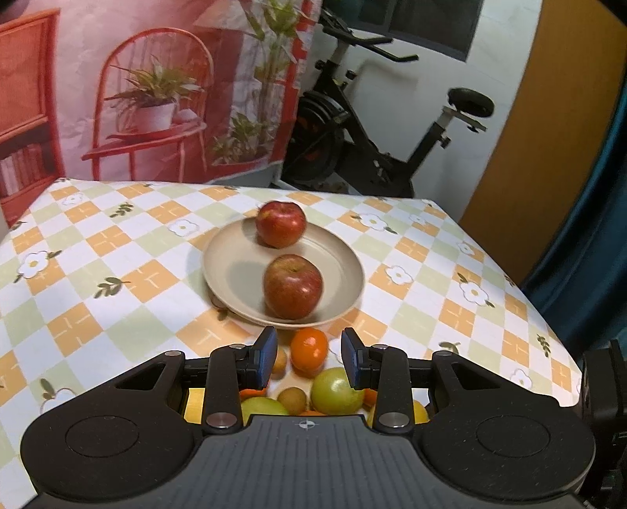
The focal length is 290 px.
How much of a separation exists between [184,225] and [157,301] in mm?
149

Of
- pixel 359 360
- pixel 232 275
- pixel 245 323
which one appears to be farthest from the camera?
pixel 232 275

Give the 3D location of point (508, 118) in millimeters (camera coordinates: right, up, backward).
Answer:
(587, 431, -629)

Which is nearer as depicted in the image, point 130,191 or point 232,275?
point 232,275

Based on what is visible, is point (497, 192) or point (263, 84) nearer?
point (497, 192)

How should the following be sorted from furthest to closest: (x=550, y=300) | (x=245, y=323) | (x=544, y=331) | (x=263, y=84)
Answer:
(x=263, y=84) → (x=550, y=300) → (x=544, y=331) → (x=245, y=323)

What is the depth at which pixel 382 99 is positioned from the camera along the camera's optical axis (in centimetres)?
133.4

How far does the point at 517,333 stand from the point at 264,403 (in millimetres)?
395

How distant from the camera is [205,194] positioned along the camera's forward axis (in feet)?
1.58

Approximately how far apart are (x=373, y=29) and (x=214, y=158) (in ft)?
3.96

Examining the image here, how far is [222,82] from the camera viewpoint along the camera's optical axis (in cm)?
84.8

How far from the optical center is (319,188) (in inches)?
60.06

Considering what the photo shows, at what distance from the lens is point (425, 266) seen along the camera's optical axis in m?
0.45

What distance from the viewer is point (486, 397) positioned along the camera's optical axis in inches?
2.46

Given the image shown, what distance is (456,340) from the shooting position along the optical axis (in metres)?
0.34

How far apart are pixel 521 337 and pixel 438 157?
1.23 m

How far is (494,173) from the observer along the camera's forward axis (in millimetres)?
733

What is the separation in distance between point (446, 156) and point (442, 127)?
0.33 metres

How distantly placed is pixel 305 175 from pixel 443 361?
149.7 centimetres

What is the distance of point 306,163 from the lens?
1450 mm

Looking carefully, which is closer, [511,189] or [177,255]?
[177,255]

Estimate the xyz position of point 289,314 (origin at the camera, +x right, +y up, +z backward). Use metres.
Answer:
(-0.018, -0.048, -0.285)

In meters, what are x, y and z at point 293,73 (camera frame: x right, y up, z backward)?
(-0.060, 0.833, -1.075)
